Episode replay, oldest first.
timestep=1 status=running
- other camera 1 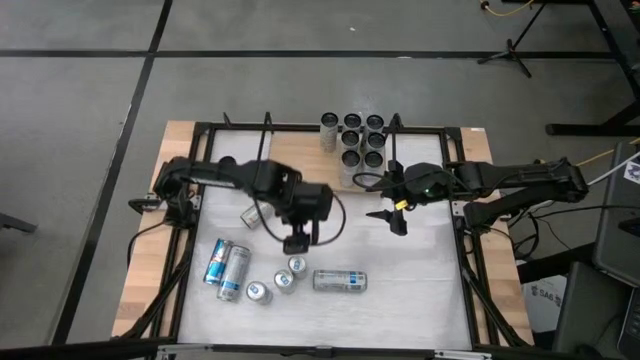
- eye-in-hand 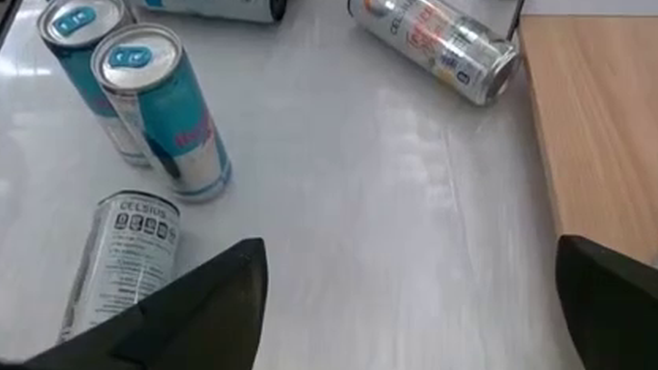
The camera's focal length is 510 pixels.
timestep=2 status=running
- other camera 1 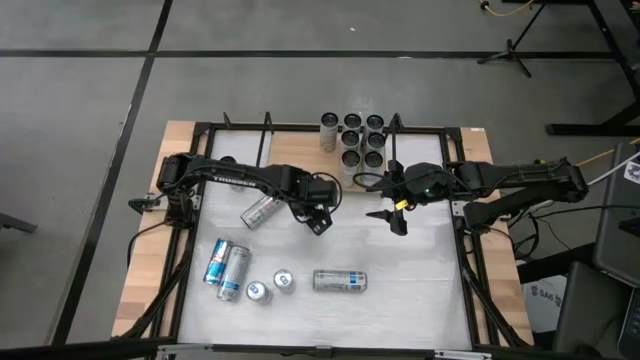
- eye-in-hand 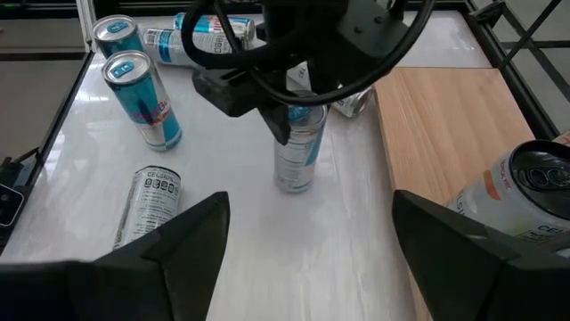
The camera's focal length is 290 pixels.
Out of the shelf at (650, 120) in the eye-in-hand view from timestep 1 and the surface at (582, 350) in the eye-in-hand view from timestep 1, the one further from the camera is the shelf at (650, 120) in the eye-in-hand view from timestep 1.
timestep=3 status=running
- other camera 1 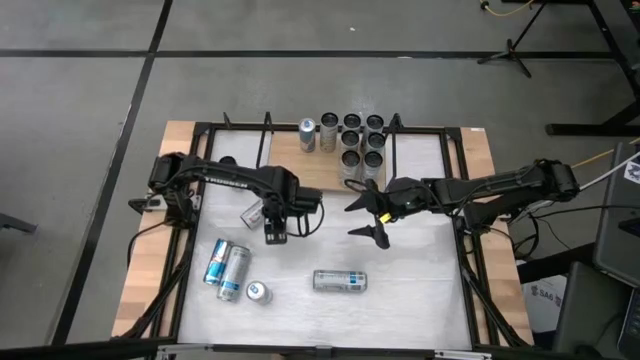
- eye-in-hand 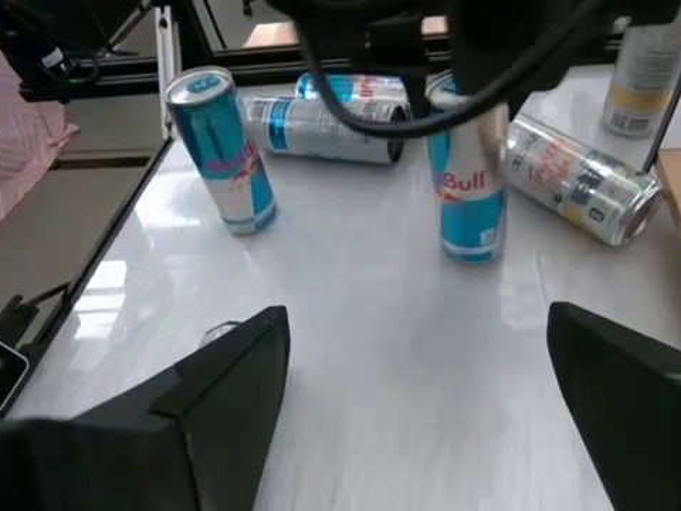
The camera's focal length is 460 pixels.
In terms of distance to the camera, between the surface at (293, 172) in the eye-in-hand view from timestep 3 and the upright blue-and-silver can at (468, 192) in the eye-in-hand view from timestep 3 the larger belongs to the surface at (293, 172) in the eye-in-hand view from timestep 3.
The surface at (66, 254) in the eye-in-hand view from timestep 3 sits 67.6 inches from the camera.
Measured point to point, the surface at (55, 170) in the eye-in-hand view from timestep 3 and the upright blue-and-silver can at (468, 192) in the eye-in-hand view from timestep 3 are 89.5 inches apart.
